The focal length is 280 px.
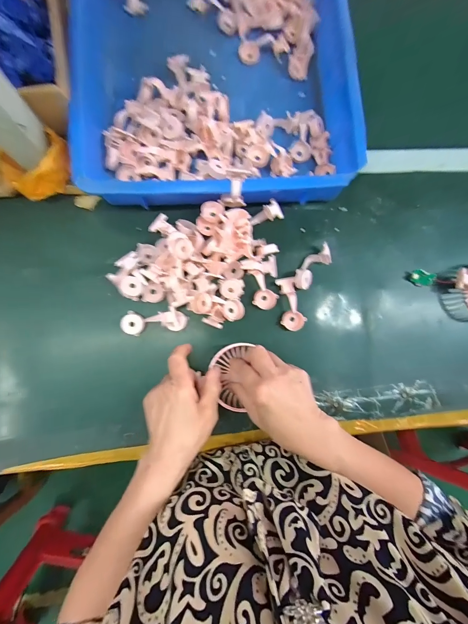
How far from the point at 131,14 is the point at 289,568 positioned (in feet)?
2.367

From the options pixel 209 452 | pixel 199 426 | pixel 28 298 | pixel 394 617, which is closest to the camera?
pixel 394 617

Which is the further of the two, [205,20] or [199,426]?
[205,20]

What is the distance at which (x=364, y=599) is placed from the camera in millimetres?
198

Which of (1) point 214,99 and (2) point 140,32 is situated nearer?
(1) point 214,99

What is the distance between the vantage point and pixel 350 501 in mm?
272

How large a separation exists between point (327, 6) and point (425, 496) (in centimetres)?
67.3

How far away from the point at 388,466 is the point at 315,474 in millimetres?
97

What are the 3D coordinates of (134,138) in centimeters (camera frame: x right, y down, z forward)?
(-13.9, -24.3, 39.2)

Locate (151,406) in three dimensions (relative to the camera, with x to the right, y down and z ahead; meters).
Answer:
(-0.098, 0.112, 0.333)

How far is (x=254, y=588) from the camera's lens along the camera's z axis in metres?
0.205

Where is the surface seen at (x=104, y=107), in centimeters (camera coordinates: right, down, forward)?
(-19.1, -30.3, 41.5)

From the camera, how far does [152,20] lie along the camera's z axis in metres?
0.447

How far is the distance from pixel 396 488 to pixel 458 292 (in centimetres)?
30.9

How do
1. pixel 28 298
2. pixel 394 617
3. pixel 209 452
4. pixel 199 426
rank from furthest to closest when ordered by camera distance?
pixel 28 298, pixel 209 452, pixel 199 426, pixel 394 617

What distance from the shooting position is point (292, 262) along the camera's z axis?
1.357ft

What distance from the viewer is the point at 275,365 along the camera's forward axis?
0.338m

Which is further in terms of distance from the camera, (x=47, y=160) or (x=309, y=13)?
(x=309, y=13)

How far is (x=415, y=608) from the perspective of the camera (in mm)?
187

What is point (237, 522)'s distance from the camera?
10.08 inches

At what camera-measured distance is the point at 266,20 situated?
0.434m

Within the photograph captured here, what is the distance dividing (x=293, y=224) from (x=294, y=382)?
0.241 m

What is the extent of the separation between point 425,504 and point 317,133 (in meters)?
0.499
